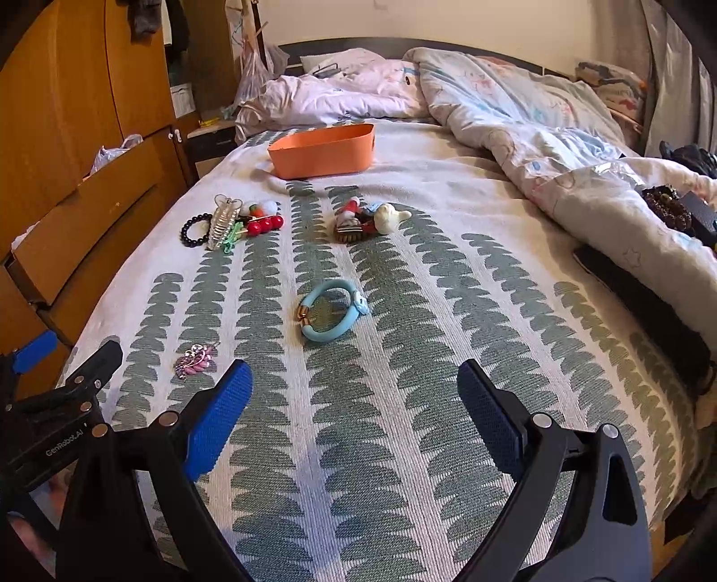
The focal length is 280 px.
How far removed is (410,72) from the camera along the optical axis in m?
0.89

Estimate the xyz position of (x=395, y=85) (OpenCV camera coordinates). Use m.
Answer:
(0.164, -0.789, 0.868)

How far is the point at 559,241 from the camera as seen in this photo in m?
0.30

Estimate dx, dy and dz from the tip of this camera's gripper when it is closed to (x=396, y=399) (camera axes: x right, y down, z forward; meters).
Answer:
(0.028, 0.039, 0.047)

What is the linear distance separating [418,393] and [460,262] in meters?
0.14

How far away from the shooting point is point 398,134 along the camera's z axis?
701 millimetres

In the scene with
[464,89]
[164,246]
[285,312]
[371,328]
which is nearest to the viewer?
[371,328]

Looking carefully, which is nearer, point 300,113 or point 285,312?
point 285,312

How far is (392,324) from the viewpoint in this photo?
21.7cm

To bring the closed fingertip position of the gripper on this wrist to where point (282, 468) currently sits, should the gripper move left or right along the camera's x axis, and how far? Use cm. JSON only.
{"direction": "left", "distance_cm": 4.8}

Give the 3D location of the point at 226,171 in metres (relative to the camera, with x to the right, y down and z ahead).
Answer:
(-0.302, -0.275, 0.566)

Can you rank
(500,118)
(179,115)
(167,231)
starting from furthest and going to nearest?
1. (179,115)
2. (500,118)
3. (167,231)

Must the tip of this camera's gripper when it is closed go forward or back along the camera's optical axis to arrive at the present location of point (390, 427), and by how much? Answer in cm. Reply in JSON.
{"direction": "forward", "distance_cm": 3.5}

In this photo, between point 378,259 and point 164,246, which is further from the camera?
point 164,246

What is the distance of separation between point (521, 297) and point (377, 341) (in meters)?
0.15

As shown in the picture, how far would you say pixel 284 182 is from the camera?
1.498ft

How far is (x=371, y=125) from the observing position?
494mm

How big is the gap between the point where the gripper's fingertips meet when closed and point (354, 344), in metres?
0.08

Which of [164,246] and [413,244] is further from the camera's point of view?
[164,246]

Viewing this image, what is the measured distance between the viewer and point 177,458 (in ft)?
0.17

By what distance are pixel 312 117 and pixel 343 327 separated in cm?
84.2

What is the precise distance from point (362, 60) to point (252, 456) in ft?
4.85

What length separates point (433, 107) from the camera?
2.529 ft

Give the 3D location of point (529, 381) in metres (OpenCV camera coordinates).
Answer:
(0.131, 0.070, 0.167)

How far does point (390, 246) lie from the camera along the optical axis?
287 millimetres

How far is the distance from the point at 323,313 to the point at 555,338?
209 mm

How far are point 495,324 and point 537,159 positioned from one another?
0.38m
